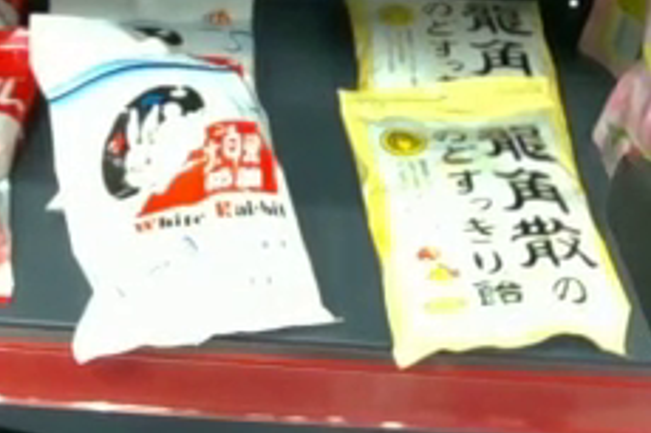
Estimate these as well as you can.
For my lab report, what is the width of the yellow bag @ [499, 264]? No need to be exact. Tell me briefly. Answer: About 121 millimetres across.
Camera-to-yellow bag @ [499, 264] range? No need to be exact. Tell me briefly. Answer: Close to 497 millimetres.
